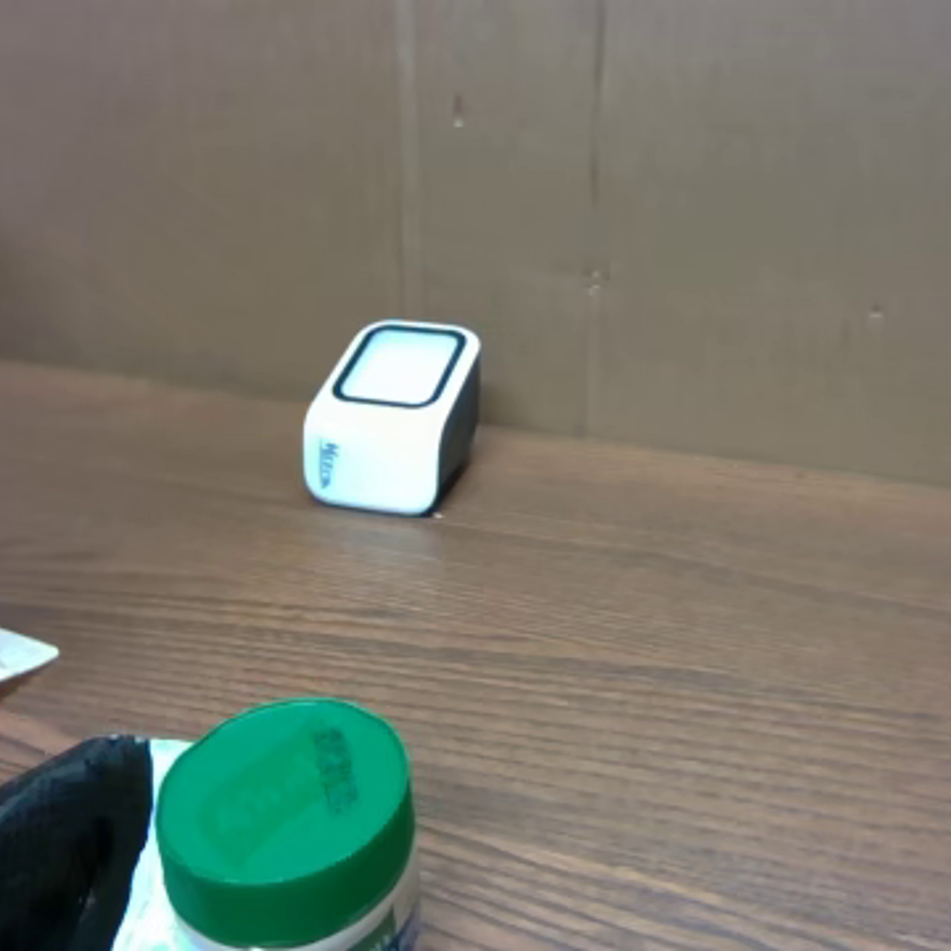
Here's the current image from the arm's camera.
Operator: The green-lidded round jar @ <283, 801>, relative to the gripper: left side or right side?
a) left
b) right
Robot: a
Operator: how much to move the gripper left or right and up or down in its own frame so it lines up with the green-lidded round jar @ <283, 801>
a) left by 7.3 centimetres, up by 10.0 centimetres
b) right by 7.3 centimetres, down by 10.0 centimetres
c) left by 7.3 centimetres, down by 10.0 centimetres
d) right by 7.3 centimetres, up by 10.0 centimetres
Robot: c
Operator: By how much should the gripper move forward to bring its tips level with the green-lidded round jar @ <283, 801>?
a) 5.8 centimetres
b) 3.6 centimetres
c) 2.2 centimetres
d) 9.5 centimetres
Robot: d
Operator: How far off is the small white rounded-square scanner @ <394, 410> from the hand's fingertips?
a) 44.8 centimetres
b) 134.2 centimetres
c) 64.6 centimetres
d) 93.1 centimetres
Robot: a
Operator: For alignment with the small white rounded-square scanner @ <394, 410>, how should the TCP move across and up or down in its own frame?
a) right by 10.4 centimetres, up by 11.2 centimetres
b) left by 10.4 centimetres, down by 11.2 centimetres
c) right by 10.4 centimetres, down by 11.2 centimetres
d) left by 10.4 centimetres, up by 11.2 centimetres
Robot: b
